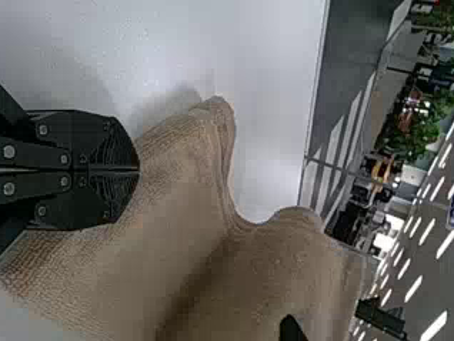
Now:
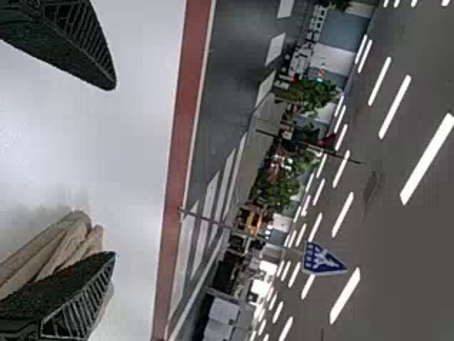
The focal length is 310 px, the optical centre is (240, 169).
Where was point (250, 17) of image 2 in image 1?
out of view
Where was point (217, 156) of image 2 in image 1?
[342, 98]
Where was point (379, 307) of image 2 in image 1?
out of view
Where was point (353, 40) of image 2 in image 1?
out of view
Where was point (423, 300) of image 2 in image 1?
out of view
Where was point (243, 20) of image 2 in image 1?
out of view
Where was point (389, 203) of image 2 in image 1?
out of view
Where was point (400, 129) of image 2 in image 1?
out of view
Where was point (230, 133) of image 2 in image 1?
[357, 72]
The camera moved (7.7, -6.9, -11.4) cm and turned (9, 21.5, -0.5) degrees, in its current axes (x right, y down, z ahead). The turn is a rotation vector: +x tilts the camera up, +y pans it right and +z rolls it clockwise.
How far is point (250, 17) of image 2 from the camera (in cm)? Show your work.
Same point in image 1: out of view, so can't triangulate
Depth by eye ≈ 422.9 cm
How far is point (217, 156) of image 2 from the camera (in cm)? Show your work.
Same point in image 1: (342, 98)
Lens distortion: small
Without the rotation = (342, 98) rotated by (-9, -21.5, 0.5) degrees = (221, 151)
Shift in y = 151 - 156 = -5 px, too small to triangulate
Depth by eye ≈ 492.5 cm
